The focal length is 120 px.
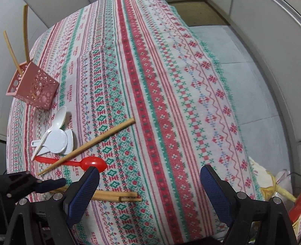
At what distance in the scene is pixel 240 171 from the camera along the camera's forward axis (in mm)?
152

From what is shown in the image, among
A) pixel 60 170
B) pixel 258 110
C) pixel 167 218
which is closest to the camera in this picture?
pixel 167 218

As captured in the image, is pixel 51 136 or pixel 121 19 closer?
pixel 51 136

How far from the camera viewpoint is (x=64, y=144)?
0.647 feet

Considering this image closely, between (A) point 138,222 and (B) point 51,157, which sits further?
(B) point 51,157

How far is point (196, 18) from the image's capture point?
0.650 meters

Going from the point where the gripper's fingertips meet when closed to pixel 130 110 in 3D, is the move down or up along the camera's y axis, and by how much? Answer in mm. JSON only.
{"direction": "up", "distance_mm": 57}

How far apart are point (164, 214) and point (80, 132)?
0.190 metres

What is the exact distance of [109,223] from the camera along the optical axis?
16.1 centimetres

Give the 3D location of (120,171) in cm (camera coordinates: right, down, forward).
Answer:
(-4.4, 6.9, 18.1)

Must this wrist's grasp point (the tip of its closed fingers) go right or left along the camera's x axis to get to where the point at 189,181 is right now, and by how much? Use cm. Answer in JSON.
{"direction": "right", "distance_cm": 5.3}

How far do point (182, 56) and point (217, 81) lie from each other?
0.254ft

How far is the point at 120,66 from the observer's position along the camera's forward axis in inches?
8.90

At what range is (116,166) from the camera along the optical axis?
184mm

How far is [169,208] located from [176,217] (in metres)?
0.021

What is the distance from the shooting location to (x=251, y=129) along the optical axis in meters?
0.459

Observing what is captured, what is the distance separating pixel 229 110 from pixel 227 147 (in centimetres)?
5.6

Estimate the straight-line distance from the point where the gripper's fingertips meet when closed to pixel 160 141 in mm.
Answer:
57

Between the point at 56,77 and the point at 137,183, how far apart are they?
0.306 metres

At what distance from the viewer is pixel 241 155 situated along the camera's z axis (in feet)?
0.520

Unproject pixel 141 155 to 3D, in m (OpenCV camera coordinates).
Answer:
(-0.013, 0.044, 0.183)

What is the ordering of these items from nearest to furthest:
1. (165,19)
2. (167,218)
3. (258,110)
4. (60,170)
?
1. (167,218)
2. (60,170)
3. (165,19)
4. (258,110)

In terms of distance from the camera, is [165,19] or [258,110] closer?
[165,19]

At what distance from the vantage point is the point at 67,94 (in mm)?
231

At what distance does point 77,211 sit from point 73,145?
0.550ft

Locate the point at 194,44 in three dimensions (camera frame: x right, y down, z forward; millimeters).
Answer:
(86, -158, 214)

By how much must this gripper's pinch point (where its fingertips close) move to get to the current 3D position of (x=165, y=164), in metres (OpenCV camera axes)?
(0.020, 0.018, 0.045)
